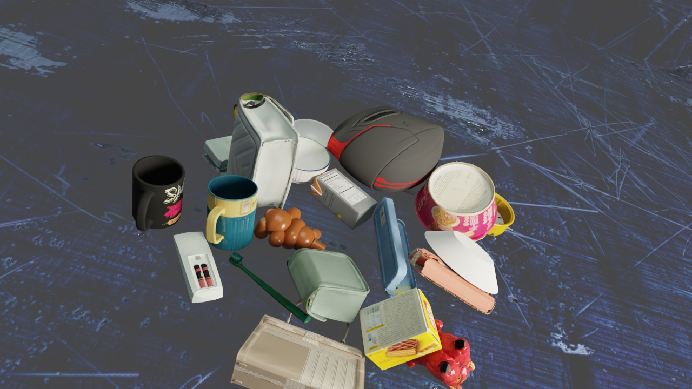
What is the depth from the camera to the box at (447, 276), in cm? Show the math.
Edge pixels: (410, 252), (493, 308)
Physical size across the line of sight ≈ 18.2 cm
Size in the image = sqrt((493 - 410)^2 + (308 - 252)^2) = 100 px
Focal length ≈ 500 px
Distance = focal length * physical size / size in the image = 500 * 18.2 / 100 = 91.0 cm
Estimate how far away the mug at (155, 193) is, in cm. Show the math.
Edge pixels: (158, 155), (158, 229)
Physical size across the line of sight ≈ 12.5 cm
Size in the image = 229 - 155 = 74 px
Distance = focal length * physical size / size in the image = 500 * 12.5 / 74 = 84.5 cm
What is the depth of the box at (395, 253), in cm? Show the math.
Edge pixels: (383, 198), (401, 292)
Physical size across the line of sight ≈ 18.2 cm
Size in the image = sqrt((401 - 383)^2 + (292 - 198)^2) = 96 px
Distance = focal length * physical size / size in the image = 500 * 18.2 / 96 = 94.8 cm
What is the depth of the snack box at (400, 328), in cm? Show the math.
Edge pixels: (363, 342), (433, 316)
Physical size across the line of sight ≈ 11.7 cm
Size in the image = sqrt((433 - 363)^2 + (342 - 316)^2) = 75 px
Distance = focal length * physical size / size in the image = 500 * 11.7 / 75 = 78.0 cm
